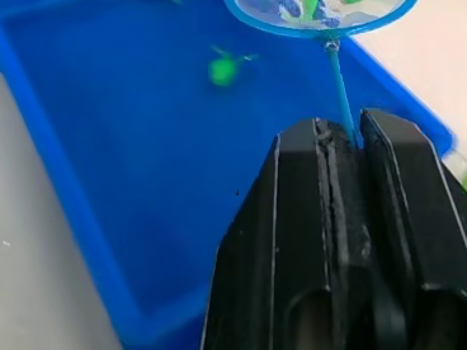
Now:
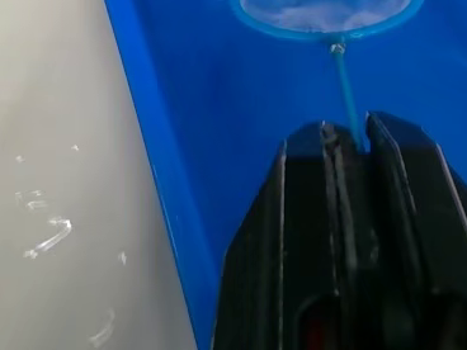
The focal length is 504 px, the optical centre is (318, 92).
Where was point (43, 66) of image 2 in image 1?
out of view
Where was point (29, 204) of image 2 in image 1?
out of view
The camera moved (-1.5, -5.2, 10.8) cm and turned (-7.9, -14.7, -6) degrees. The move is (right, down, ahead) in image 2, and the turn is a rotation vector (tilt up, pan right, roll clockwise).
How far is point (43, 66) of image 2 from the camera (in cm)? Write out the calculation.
Same point in image 1: out of view, so can't triangulate
Estimated depth ≈ 28.3 cm
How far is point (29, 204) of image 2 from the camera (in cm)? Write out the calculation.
Same point in image 1: out of view, so can't triangulate
Estimated depth ≈ 24.1 cm
